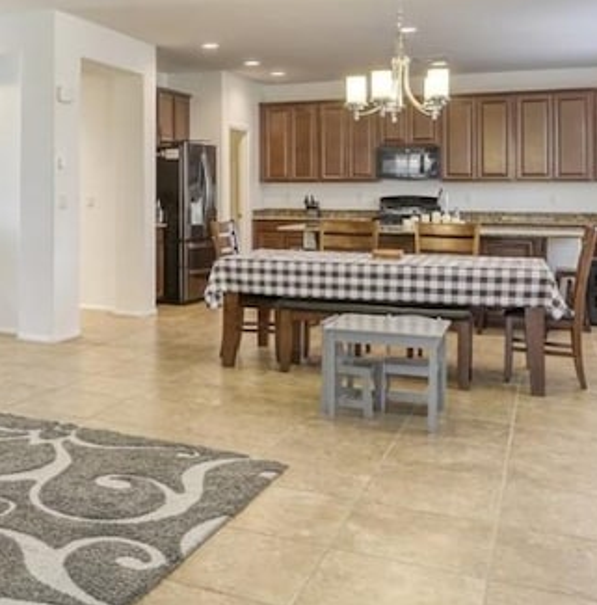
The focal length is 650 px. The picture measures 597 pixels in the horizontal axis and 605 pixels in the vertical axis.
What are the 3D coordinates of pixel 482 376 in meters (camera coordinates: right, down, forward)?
(1.22, 0.47, 4.30)

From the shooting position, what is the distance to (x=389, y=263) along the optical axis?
13.5 ft

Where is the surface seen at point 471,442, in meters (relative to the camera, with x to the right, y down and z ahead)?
(0.85, 0.66, 3.23)

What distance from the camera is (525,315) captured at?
150 inches

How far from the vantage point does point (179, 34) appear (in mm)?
5693

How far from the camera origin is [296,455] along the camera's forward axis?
317 cm

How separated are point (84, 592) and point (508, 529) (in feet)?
4.59

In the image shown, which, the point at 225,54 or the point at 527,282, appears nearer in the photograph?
the point at 527,282

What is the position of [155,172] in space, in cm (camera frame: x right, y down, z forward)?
(-143, -135, 670)

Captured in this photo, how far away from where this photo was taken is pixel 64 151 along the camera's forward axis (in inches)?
213

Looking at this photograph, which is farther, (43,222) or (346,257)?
(43,222)

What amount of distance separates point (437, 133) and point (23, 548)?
246 inches

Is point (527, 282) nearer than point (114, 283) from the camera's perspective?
Yes

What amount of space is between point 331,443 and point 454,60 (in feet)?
16.1

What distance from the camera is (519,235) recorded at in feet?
20.7

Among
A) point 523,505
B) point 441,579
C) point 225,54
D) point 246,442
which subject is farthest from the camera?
point 225,54

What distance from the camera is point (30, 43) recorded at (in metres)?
5.23

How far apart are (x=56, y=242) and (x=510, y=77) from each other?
523cm

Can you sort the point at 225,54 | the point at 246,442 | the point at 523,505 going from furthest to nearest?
the point at 225,54, the point at 246,442, the point at 523,505

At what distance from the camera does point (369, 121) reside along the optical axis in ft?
25.4

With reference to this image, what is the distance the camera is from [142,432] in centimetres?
351

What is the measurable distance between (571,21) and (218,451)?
425cm

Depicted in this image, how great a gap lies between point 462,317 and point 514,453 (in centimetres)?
101
